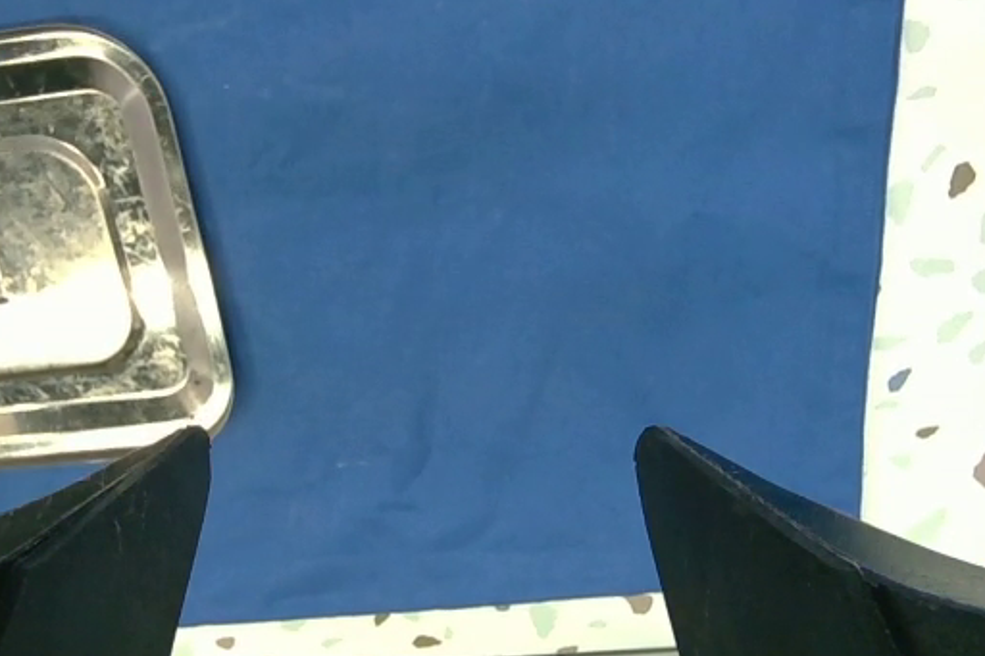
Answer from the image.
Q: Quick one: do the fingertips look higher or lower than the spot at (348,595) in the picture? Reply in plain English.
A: In the picture, the fingertips appear higher than the spot at (348,595).
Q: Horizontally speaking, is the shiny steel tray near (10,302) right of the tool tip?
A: no
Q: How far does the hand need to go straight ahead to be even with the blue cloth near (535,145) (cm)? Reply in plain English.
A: In the gripper's forward direction, the gap from the tips to the blue cloth near (535,145) measures 14.4 cm.
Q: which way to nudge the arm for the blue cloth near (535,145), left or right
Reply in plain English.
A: Relative to the gripper, the blue cloth near (535,145) is on the right.
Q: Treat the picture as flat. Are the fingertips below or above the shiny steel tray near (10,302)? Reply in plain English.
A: The fingertips appear below the shiny steel tray near (10,302) in the picture.
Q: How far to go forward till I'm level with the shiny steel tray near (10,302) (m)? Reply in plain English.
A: The remaining forward travel before the fingers are even with the shiny steel tray near (10,302) is 0.125 m.
